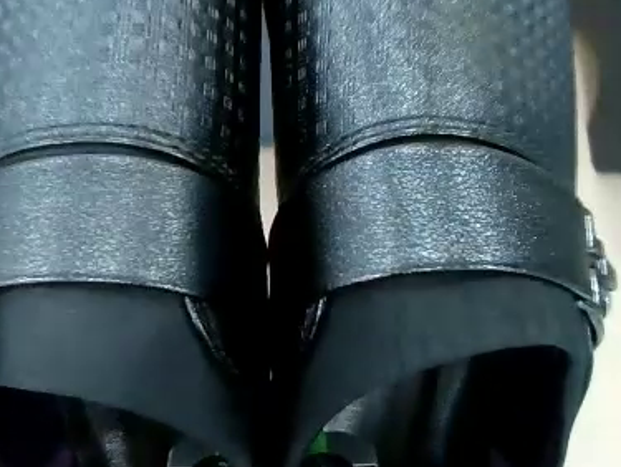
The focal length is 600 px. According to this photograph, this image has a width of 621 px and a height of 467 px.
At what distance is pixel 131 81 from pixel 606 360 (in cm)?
40.1

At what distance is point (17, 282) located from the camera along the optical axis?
0.289 feet

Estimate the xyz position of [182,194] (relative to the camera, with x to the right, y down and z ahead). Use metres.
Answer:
(-0.022, -0.007, 0.101)

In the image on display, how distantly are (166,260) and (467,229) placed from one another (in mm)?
50

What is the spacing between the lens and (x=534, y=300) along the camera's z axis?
0.096 m

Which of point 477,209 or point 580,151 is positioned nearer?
point 477,209

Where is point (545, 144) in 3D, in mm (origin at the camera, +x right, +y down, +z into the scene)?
(46, -17, 111)

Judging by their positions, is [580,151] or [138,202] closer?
[138,202]

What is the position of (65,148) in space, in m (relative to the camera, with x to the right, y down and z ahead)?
(-0.043, -0.015, 0.098)

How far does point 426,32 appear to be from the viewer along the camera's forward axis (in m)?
0.107

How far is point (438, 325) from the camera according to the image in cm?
9.4

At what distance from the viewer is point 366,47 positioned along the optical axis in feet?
0.359

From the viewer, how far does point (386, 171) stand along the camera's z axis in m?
0.104

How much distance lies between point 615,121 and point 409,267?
0.359 meters

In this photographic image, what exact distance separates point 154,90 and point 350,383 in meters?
0.062

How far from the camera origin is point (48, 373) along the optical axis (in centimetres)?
8.5

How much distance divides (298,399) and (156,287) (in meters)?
0.033

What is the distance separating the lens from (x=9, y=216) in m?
0.092

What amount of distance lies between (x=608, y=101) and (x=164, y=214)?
15.31 inches

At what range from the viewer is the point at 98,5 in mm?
103
